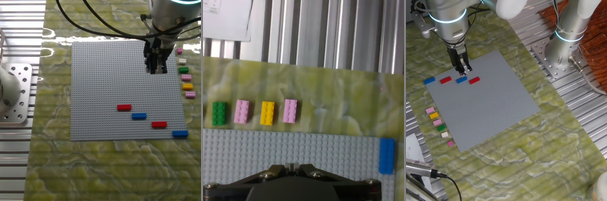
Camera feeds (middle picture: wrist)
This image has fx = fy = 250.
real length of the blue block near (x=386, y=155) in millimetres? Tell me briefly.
The true length of the blue block near (x=386, y=155), not its pixel size, is 47 mm.
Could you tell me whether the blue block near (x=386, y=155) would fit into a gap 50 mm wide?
Yes.
